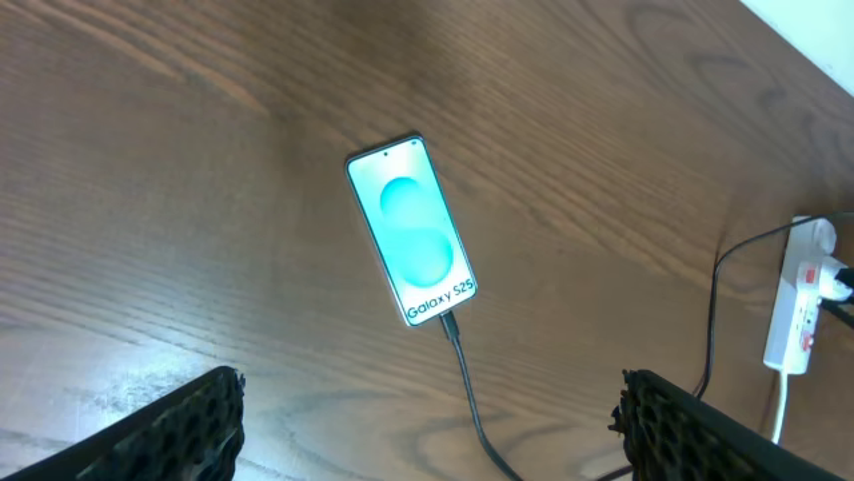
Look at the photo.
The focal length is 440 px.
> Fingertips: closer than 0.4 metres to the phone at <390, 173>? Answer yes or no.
Yes
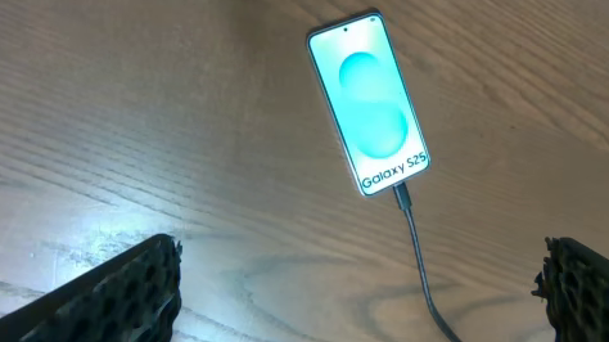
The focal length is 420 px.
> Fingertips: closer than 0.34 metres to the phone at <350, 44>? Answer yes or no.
Yes
